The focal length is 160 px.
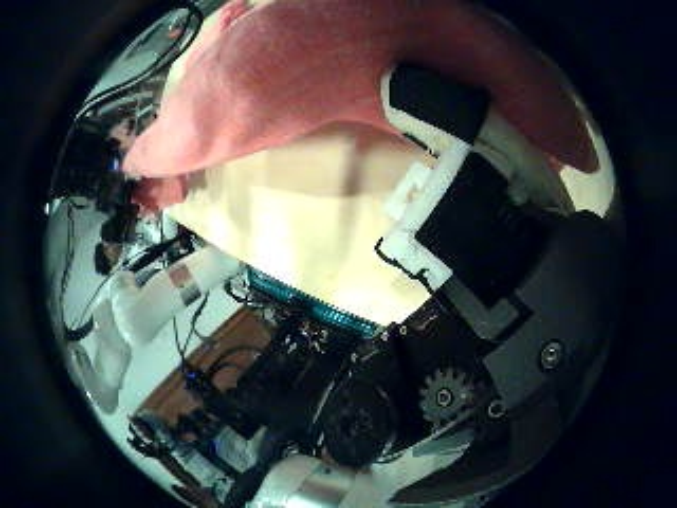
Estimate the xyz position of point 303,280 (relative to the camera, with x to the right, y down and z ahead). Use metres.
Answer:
(-0.042, 0.044, 0.224)

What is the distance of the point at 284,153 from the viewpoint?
153 millimetres

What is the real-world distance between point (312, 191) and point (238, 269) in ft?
0.999

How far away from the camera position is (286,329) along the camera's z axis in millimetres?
286

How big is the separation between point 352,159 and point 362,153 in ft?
0.037

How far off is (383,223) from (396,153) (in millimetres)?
63

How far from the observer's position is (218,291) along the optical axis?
1603 mm

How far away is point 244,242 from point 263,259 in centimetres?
4.6

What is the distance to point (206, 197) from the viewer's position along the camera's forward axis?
0.812 ft

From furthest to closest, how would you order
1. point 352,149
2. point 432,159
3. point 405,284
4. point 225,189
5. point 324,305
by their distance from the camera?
1. point 324,305
2. point 225,189
3. point 405,284
4. point 352,149
5. point 432,159

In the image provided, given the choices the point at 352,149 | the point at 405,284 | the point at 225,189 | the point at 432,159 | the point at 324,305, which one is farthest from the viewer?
the point at 324,305

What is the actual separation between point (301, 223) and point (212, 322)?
5.678 feet

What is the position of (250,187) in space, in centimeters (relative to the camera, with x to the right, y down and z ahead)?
(-11.1, -8.4, 19.1)

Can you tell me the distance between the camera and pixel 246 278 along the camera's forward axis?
0.379 metres

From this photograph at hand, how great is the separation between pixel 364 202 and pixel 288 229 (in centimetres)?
10.1

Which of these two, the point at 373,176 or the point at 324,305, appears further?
the point at 324,305

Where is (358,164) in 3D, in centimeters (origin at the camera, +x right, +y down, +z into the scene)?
(2.3, -7.6, 13.0)

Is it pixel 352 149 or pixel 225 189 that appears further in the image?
pixel 225 189

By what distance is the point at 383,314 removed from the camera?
7.54 inches

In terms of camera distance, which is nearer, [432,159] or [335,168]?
[432,159]

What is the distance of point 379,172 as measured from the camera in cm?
12.7

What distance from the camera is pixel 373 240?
0.513 ft

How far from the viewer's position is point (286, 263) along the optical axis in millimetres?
223
